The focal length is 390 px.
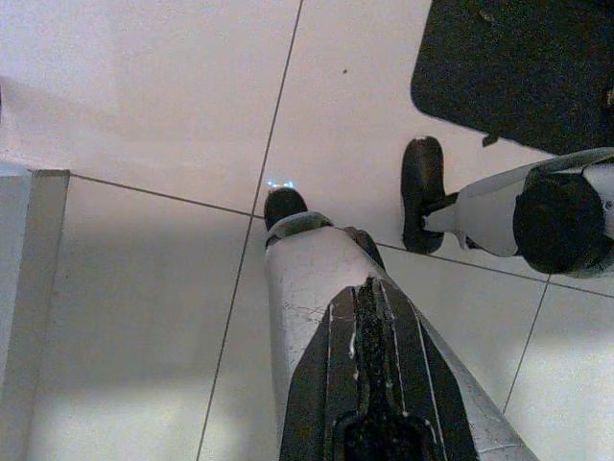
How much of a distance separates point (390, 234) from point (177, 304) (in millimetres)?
365

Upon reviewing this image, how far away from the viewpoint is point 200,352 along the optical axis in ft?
2.069

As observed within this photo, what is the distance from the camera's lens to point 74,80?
0.542 m

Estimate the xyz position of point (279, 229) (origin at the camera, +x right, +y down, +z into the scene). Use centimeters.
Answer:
(-3.6, 0.0, 46.5)

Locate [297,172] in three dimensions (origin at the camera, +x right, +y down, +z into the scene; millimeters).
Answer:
(-20, -89, 614)

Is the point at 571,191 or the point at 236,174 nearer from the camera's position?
the point at 571,191

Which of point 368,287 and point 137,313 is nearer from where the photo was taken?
point 368,287

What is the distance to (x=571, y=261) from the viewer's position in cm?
30.7

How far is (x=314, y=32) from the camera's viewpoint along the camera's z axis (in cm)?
59.0

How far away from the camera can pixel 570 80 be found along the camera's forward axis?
2.156 ft

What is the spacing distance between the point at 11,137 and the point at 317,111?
0.431m

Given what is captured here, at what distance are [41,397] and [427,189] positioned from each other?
2.217ft

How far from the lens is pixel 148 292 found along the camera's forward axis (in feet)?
1.984

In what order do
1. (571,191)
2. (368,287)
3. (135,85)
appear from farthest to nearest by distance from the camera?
1. (135,85)
2. (571,191)
3. (368,287)

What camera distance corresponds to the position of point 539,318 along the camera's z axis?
0.748m

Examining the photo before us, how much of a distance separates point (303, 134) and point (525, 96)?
1.237 feet

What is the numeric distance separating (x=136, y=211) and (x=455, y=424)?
1.946ft

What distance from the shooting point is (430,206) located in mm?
603

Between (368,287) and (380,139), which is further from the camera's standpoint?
(380,139)

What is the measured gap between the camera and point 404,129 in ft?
2.092

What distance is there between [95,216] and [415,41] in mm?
558

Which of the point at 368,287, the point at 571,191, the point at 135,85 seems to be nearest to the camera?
the point at 368,287

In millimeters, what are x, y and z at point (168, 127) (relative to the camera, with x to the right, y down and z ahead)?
(-209, -150, 574)
